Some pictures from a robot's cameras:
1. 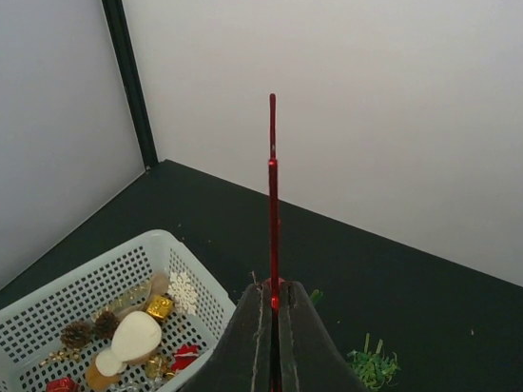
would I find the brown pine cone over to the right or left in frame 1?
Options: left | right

left

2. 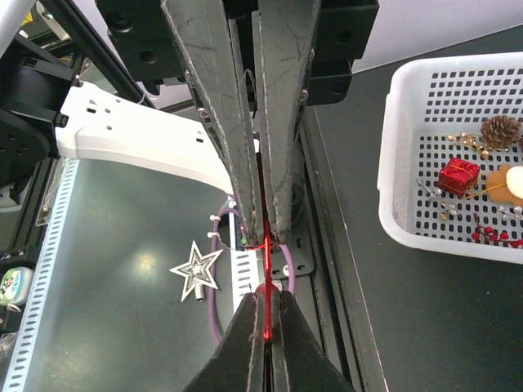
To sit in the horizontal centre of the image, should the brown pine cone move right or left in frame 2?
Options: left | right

left

